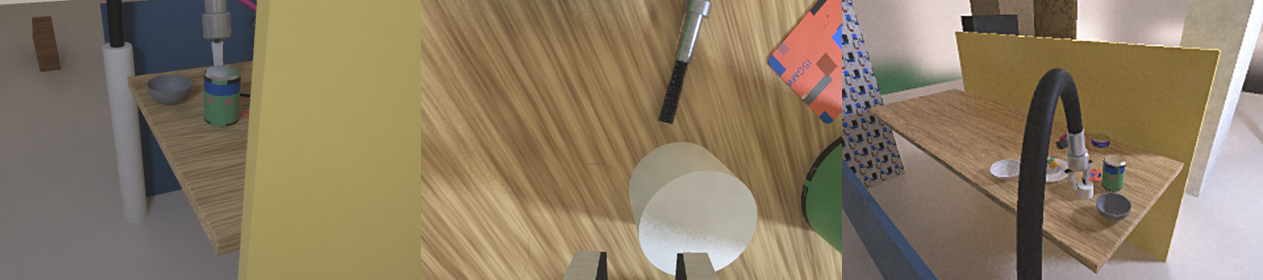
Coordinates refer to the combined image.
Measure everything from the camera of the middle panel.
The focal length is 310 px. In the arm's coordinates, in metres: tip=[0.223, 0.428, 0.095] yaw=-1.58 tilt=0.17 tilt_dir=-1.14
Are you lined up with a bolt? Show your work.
Bolt: pixel (684, 53)
Where the gripper would land: (628, 207)
Offset right in the image: about 0.024 m
Offset up in the image: about 0.080 m
Image right, in the arm's axes = (cos(yaw), sin(yaw)) = (cos(-1.58), sin(-1.58)) = (-0.009, -1.000)
Image up, in the arm's axes = (-sin(yaw), cos(yaw)) = (1.000, -0.009)
Move = offset right * image right + offset up * image up = 0.024 * (-0.009, -1.000) + 0.080 * (1.000, -0.009) = (0.080, -0.025) m
Target = tip + move = (0.223, 0.428) + (0.080, -0.025) = (0.303, 0.403) m
Distance to move = sqrt(0.080^2 + (-0.025)^2) = 0.084 m
Lined up (within 0.02 m)? 0.084 >= 0.02, so no
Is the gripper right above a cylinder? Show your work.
Cylinder: pixel (690, 207)
Where the gripper would land: (628, 207)
Offset right in the image: about 0.023 m
Offset up in the image: about 0.020 m
Image right, in the arm's axes = (cos(yaw), sin(yaw)) = (cos(-1.58), sin(-1.58)) = (-0.009, -1.000)
Image up, in the arm's axes = (-sin(yaw), cos(yaw)) = (1.000, -0.009)
Move = offset right * image right + offset up * image up = 0.023 * (-0.009, -1.000) + 0.020 * (1.000, -0.009) = (0.020, -0.023) m
Target = tip + move = (0.223, 0.428) + (0.020, -0.023) = (0.243, 0.405) m
Distance to move = sqrt(0.020^2 + (-0.023)^2) = 0.030 m
Lined up (within 0.02 m)? 0.030 >= 0.02, so no
